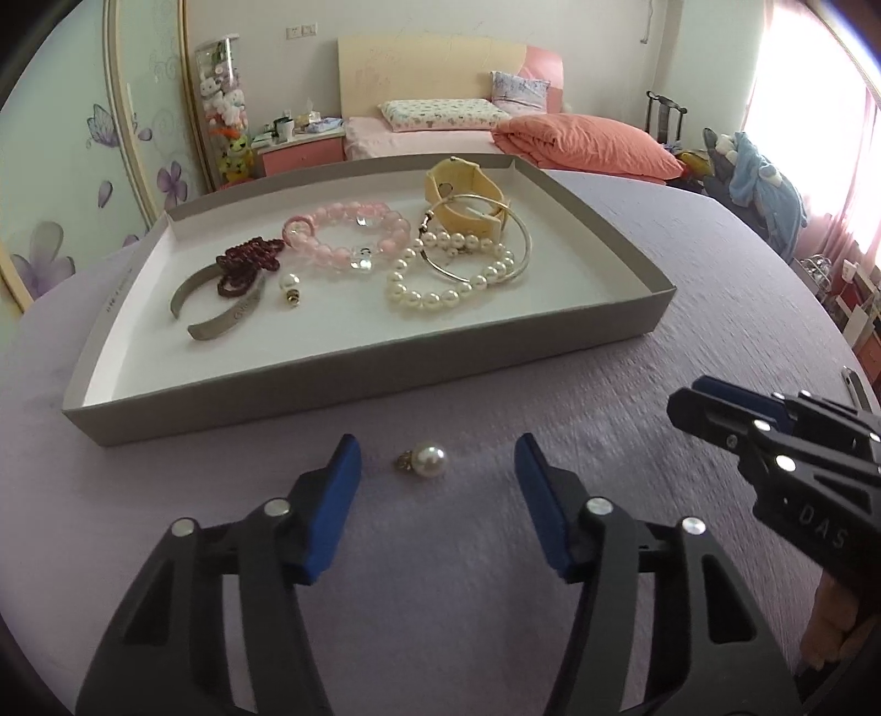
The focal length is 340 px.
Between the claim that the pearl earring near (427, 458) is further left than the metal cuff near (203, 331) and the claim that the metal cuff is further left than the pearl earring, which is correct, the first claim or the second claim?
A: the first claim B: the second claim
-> B
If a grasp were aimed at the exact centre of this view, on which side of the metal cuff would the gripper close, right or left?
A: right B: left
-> A
